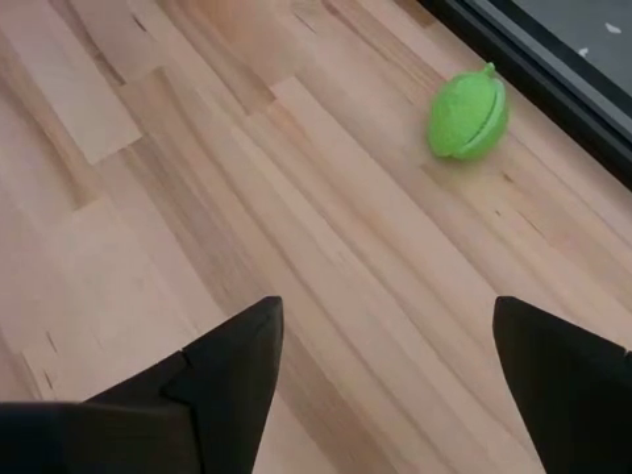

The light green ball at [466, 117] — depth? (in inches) roughly 11.0 inches
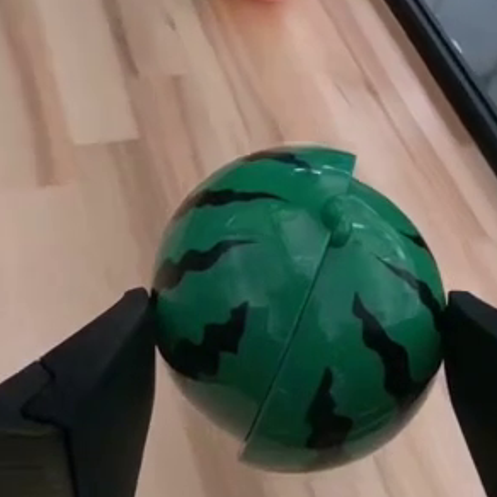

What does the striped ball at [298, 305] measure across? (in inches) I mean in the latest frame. roughly 2.0 inches
